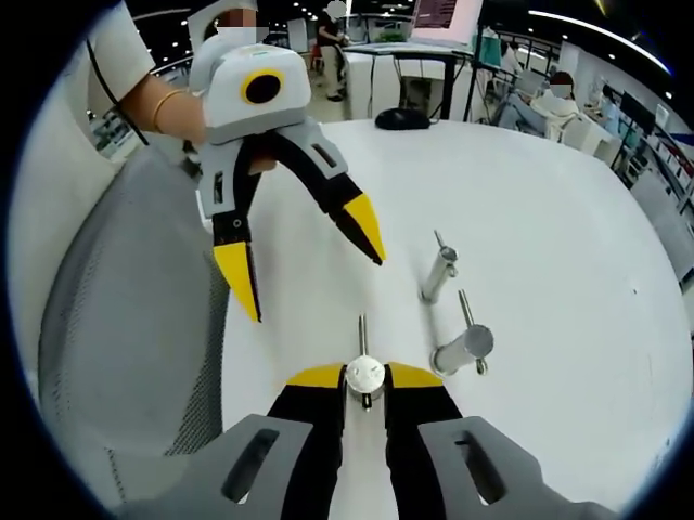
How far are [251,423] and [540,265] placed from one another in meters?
0.287

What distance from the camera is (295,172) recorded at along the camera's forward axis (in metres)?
0.167

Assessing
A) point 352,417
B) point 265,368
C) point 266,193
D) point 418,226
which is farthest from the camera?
point 266,193

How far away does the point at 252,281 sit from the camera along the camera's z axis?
0.120 metres

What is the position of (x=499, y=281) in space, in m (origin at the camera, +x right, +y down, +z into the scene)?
(0.139, 0.017, 0.196)

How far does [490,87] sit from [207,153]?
2980 millimetres

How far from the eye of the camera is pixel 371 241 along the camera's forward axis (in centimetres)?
15.0

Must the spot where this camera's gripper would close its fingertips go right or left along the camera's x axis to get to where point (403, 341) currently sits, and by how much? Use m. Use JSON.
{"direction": "right", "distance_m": 0.032}

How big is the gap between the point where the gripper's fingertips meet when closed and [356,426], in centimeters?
5.7

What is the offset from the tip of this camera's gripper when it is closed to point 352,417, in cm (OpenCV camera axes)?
(-0.8, 5.0, 1.5)

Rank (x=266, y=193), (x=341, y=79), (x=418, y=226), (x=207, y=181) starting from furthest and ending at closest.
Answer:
(x=341, y=79), (x=266, y=193), (x=418, y=226), (x=207, y=181)

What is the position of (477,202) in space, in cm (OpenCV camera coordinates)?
(15.3, -8.0, 26.0)

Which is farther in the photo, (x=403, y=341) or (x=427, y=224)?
(x=427, y=224)

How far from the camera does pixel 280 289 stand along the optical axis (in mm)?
202

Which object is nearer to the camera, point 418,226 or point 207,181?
point 207,181

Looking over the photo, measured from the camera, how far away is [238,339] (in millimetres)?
175

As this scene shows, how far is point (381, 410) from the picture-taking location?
0.143 meters

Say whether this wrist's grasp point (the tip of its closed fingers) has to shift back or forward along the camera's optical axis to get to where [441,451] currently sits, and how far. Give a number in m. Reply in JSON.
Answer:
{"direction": "back", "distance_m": 0.081}

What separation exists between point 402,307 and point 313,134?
157 mm

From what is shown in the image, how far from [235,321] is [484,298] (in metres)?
0.229

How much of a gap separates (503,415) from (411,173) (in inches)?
11.83

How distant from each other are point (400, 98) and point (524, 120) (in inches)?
41.70

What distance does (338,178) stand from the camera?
0.497 feet

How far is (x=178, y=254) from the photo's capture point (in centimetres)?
17.6

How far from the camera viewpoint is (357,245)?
15.9cm

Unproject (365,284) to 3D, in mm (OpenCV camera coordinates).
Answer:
(7, 18, 202)

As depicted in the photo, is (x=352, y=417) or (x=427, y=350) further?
(x=427, y=350)
